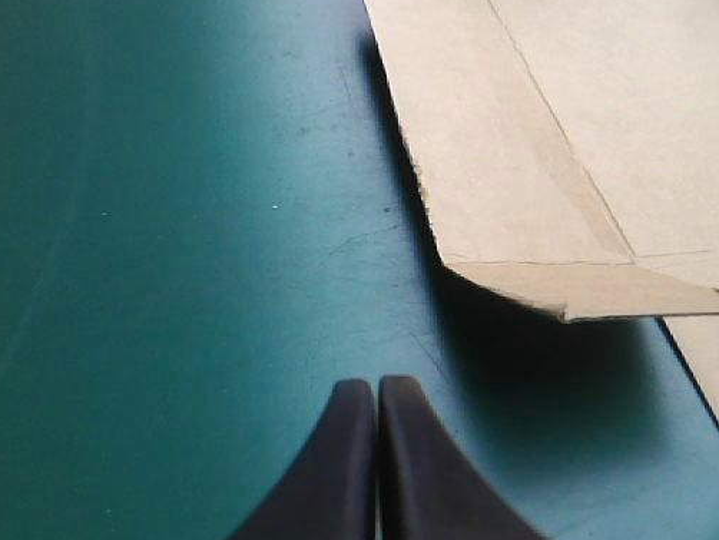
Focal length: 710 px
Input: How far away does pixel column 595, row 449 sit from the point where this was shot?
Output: 27.4 centimetres.
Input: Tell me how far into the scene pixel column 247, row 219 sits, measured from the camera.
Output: 35.5 centimetres.
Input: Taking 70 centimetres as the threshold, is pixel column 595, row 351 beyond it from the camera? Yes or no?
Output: No.
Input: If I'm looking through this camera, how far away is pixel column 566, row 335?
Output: 30.7 centimetres.
